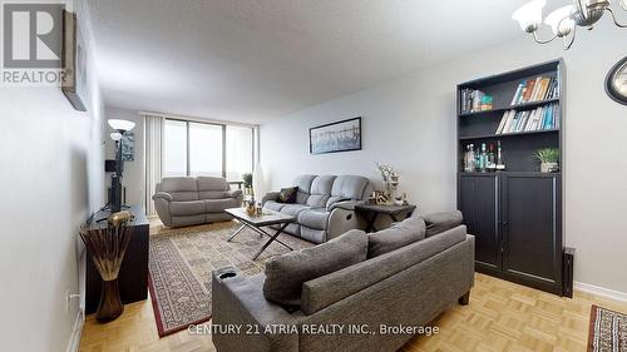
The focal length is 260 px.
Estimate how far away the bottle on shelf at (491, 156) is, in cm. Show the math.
Edges: (492, 142), (491, 170)
Physical span ≈ 30.1 cm
Apparent span = √((492 - 491)² + (170 - 142)²) = 28 px
Distance from the camera = focal length · physical span / apparent span = 260 · 30.1 / 28 = 279.5 cm
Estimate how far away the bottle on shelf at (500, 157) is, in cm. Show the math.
Edges: (500, 140), (500, 170)
Physical span ≈ 31.3 cm
Apparent span = 170 - 140 = 30 px
Distance from the camera = focal length · physical span / apparent span = 260 · 31.3 / 30 = 271.3 cm
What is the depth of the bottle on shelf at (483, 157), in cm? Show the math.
Edges: (483, 142), (483, 172)
Physical span ≈ 32.3 cm
Apparent span = 172 - 142 = 30 px
Distance from the camera = focal length · physical span / apparent span = 260 · 32.3 / 30 = 279.9 cm
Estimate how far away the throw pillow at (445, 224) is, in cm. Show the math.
Edges: (425, 226), (463, 218)
Physical span ≈ 28.5 cm
Apparent span = √((463 - 425)² + (226 - 218)²) = 39 px
Distance from the camera = focal length · physical span / apparent span = 260 · 28.5 / 39 = 190.0 cm
